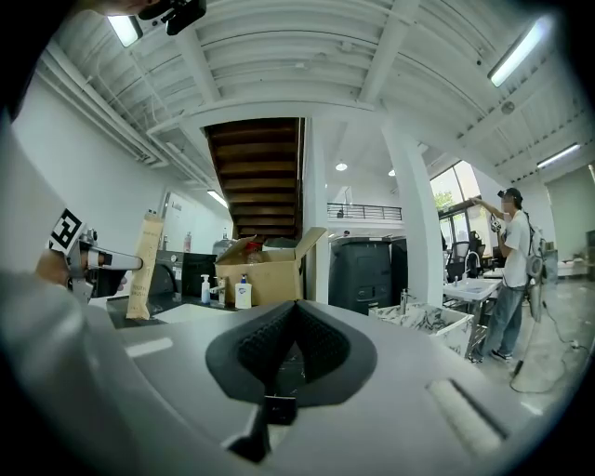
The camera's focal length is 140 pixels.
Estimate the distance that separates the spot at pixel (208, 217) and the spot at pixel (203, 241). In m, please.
0.7

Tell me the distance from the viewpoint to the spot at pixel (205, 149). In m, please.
1.7

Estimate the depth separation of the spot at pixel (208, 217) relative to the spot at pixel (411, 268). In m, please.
2.5

